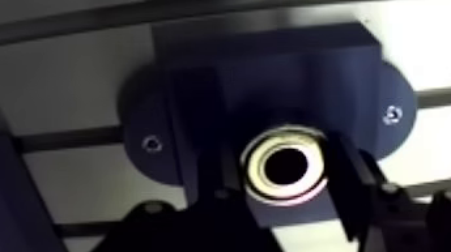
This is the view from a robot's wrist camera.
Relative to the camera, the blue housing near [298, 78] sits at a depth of 0.17 m.
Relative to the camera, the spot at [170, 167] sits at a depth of 0.20 m.
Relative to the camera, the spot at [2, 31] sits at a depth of 0.18 m.
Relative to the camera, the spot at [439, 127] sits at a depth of 0.21 m.
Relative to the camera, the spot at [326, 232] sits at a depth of 0.24 m.
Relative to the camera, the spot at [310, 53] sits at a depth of 0.17 m.
